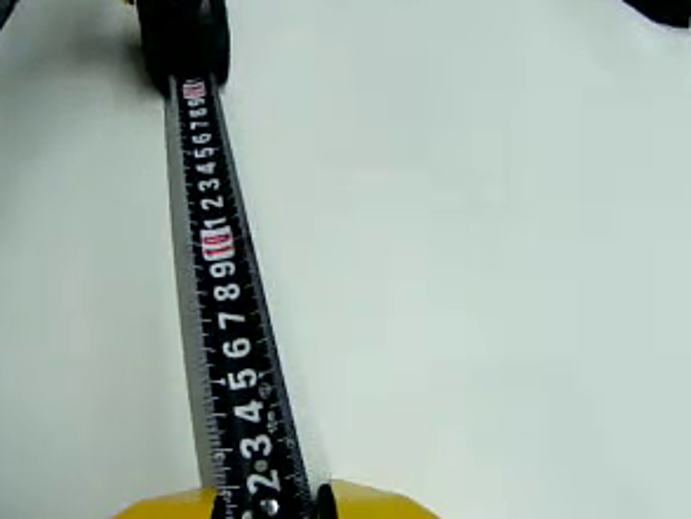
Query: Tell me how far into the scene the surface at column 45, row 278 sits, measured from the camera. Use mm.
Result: Approx. 160 mm
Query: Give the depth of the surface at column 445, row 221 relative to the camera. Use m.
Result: Approx. 0.193 m
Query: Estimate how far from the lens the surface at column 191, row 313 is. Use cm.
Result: Approx. 15.4 cm
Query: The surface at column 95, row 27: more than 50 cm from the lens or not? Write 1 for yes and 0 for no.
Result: 0
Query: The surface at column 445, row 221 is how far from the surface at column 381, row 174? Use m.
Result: Approx. 0.034 m
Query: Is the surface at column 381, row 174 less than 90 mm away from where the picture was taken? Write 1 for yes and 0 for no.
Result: 0
